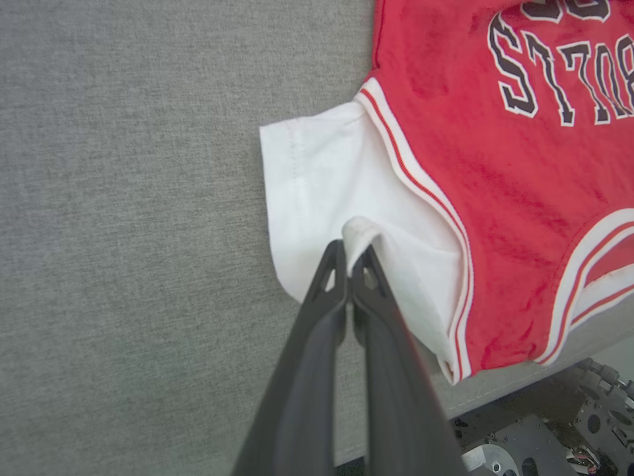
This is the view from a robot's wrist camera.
(1) is the sleeve at <313, 171> further away than 27 centimetres from cam
(Y/N)
Solution: N.
(2) What depth would a depth sensor at the camera report for the point at <282, 205>?
Solution: The camera is 14.7 centimetres from the point at <282, 205>.
(3) From the viewpoint of this shot, is the point at <533, 85> under 30 centimetres away? (Y/N)
Solution: Y.
(4) For this image, determine the depth of the point at <273, 219>.
Solution: The camera is 14.6 centimetres from the point at <273, 219>.
(5) Of the point at <510, 128> and the point at <62, 207>, which has the smaller depth?
Solution: The closer one is the point at <62, 207>.
(6) Is it the point at <107, 122> or the point at <606, 454> that's closer to the camera?
Solution: the point at <107, 122>
